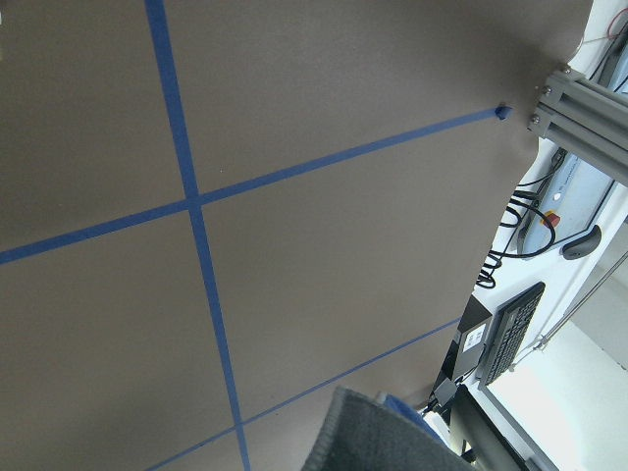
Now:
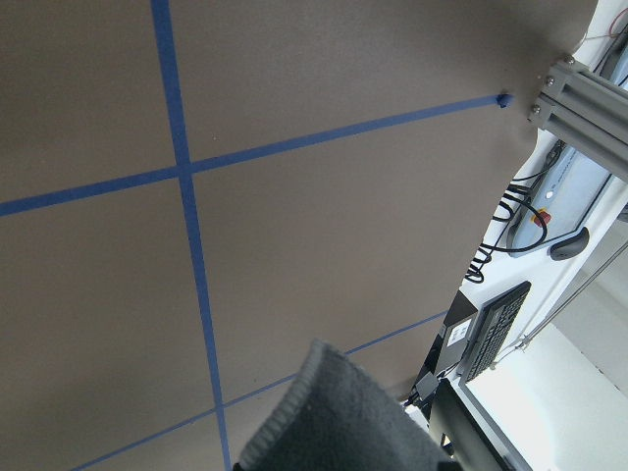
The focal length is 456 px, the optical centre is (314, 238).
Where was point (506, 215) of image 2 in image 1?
[514, 220]
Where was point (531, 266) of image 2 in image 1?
[544, 267]
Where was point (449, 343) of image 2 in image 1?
[465, 349]
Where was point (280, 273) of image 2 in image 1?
[291, 292]
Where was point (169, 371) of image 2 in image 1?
[188, 393]
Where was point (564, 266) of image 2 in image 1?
[578, 264]
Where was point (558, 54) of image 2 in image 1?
[554, 64]
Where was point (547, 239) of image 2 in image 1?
[557, 240]
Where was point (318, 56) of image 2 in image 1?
[316, 86]
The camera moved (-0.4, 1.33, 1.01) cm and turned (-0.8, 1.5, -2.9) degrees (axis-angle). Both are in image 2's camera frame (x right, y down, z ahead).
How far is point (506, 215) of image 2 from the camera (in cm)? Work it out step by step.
In image 1: (514, 220)
Lens distortion: small
Without the rotation = (514, 220) rotated by (0.8, -1.5, 2.9) degrees = (501, 224)
Disparity in y = 224 - 215 = 9 px, too small to triangulate
Depth by eye ≈ 85.7 cm
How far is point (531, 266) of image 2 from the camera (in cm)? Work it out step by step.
In image 1: (544, 267)
Lens distortion: small
Without the rotation = (544, 267) rotated by (0.8, -1.5, 2.9) degrees = (527, 271)
Disparity in y = 271 - 266 = 5 px, too small to triangulate
Depth by eye ≈ 110.4 cm
